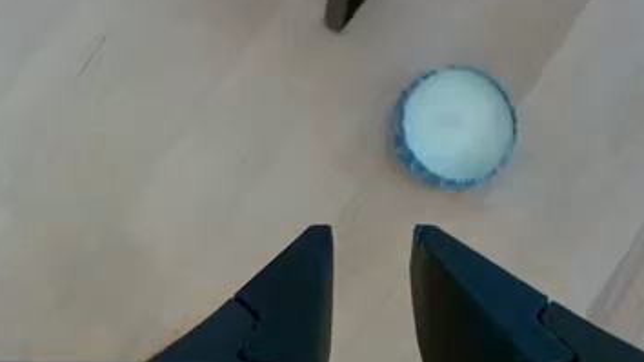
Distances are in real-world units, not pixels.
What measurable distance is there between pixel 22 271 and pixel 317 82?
18.6 cm

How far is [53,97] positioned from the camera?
0.316 meters

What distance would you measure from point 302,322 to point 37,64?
0.991 ft

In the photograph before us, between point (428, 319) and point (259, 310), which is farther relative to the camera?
point (428, 319)

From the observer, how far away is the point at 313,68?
324mm

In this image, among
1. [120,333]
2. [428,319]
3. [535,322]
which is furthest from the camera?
[120,333]

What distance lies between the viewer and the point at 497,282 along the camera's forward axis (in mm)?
82

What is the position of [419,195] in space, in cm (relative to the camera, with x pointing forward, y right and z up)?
(32.3, 5.3, -0.8)

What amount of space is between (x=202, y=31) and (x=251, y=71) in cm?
3.5

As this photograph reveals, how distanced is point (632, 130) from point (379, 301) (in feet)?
0.562

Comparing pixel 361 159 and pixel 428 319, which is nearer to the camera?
pixel 428 319

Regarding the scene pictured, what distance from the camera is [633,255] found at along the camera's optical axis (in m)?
0.327

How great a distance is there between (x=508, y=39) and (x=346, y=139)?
4.27 inches

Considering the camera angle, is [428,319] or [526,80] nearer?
[428,319]

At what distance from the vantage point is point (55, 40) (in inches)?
12.50

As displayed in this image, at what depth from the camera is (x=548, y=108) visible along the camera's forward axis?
0.328 metres

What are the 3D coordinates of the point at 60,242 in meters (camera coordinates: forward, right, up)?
(0.312, -0.139, -0.033)

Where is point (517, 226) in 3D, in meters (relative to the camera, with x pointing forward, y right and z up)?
(0.324, 0.107, -0.025)

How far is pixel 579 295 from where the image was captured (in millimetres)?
324

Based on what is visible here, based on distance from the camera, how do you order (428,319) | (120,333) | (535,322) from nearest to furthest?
(535,322) < (428,319) < (120,333)

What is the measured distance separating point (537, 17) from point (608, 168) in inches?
3.68

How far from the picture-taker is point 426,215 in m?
0.323

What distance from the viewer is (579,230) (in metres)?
0.326
